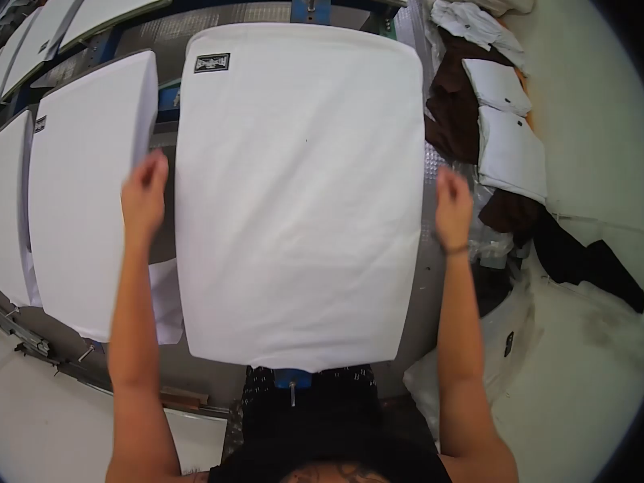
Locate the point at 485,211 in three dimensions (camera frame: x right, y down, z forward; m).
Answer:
(1.003, -0.182, 1.259)

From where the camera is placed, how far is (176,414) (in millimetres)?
1259

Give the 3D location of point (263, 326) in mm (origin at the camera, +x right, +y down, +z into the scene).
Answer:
(-97, 145, 394)

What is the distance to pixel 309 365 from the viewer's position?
1.391 ft

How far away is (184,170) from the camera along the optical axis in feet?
1.091

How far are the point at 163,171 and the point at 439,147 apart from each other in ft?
4.487

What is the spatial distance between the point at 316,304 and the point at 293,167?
22.0 centimetres

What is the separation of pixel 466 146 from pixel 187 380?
2.221 metres

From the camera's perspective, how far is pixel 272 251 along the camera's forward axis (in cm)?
37.3

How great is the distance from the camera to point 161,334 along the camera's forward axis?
417mm

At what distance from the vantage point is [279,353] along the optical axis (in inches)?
16.12

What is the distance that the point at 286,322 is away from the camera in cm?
39.9

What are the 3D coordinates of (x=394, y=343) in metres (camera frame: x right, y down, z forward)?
(0.147, 0.199, 0.444)

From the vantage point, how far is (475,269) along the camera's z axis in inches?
48.17

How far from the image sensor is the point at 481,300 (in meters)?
1.151

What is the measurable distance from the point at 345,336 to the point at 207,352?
25.9cm
